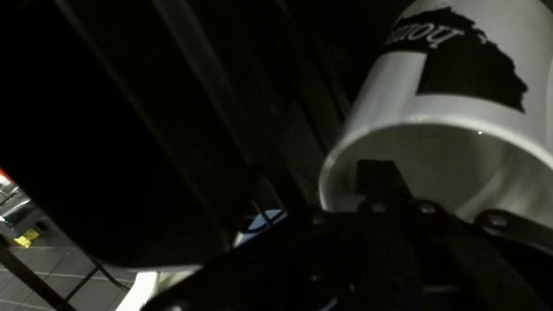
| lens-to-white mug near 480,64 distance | 13.5 centimeters |
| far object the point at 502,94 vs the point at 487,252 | the point at 502,94 |
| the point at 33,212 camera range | 52.6 centimeters |
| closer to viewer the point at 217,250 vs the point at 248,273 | the point at 248,273 |
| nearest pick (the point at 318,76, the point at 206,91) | the point at 206,91 |
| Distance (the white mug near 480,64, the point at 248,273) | 10.1 centimeters |
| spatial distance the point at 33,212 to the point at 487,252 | 55.1 centimeters |
